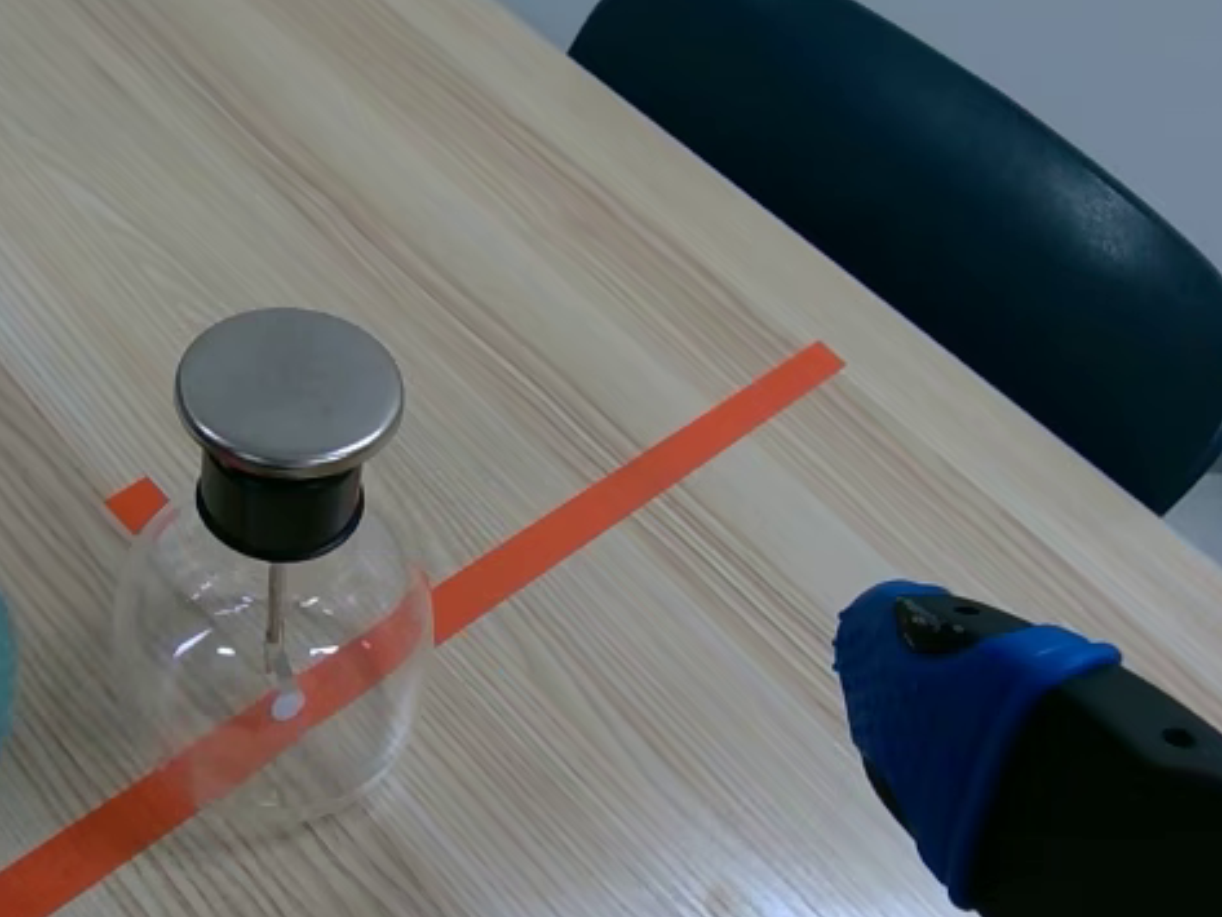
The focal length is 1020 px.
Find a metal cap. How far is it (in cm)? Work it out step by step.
Position in the image: (288, 391)
Endpoints: (176, 393), (401, 393)
Size in the image = 401 - 176 = 225 px
Real size ≈ 4.8 cm
Distance = focal length * real size / size in the image = 1020 * 4.8 / 225 = 21.8 cm
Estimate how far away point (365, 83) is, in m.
0.557
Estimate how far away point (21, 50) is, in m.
0.514
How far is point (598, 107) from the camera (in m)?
0.593
